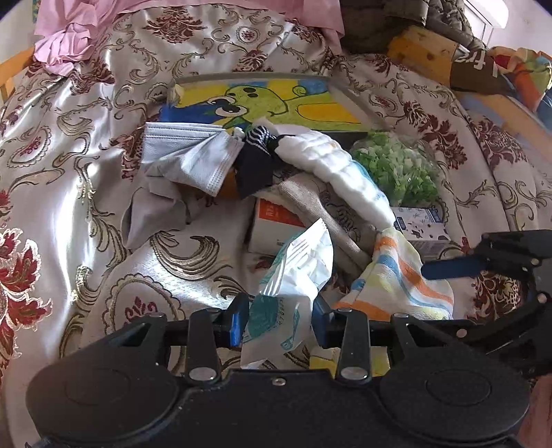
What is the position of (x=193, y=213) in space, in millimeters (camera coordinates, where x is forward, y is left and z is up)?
(246, 86, 25)

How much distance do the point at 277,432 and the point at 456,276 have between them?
0.209 meters

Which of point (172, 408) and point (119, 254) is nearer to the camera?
point (172, 408)

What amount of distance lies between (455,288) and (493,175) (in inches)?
10.50

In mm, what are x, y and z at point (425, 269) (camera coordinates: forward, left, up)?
(198, -127, -28)

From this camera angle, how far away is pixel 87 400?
40 mm

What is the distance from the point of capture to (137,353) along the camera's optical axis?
64 mm

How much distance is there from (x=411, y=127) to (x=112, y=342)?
55.0 cm

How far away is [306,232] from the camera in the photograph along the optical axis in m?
0.148

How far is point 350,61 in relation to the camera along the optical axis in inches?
25.08

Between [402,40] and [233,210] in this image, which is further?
[402,40]

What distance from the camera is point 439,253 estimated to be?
28.2 centimetres

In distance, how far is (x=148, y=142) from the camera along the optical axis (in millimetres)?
209

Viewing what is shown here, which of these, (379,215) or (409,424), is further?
(379,215)

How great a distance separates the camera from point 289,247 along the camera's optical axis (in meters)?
0.135

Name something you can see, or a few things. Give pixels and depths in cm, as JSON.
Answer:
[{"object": "bed", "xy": [69, 193], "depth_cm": 17.7}, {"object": "white-and-teal soft packet", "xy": [293, 276], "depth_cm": 12.4}, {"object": "white cloth", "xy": [338, 172], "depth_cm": 20.2}, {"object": "face mask", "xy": [193, 155], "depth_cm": 21.6}]

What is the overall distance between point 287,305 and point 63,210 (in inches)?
8.22

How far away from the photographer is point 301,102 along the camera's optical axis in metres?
0.464
